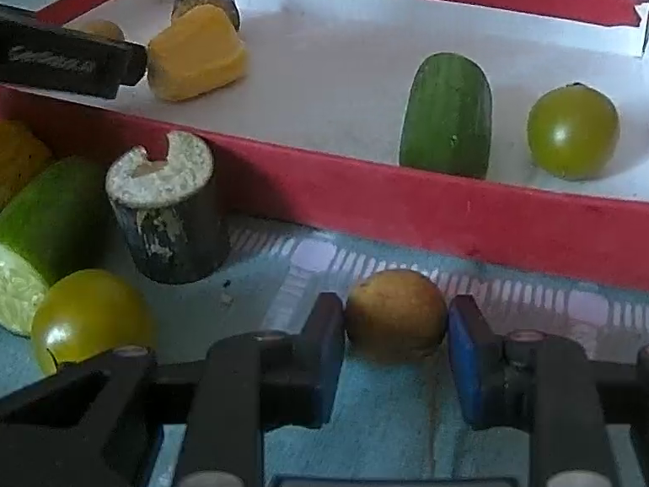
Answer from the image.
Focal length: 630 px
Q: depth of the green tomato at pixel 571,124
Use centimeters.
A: About 21.6 centimeters.
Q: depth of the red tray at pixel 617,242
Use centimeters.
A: About 17.6 centimeters.
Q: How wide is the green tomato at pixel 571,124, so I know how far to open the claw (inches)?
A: About 1.3 inches, judging by the image.
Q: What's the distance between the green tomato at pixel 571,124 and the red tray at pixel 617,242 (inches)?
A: That's roughly 2.1 inches.
